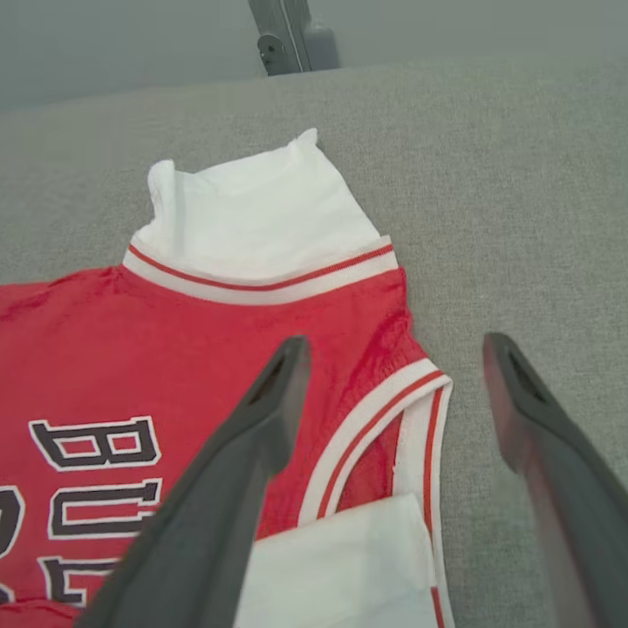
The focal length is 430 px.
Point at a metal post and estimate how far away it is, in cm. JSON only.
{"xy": [289, 34], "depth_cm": 57.1}
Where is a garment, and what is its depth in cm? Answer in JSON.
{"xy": [82, 348], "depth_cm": 23.9}
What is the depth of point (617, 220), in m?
0.26
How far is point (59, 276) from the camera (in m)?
0.26
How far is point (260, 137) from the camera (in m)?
0.31
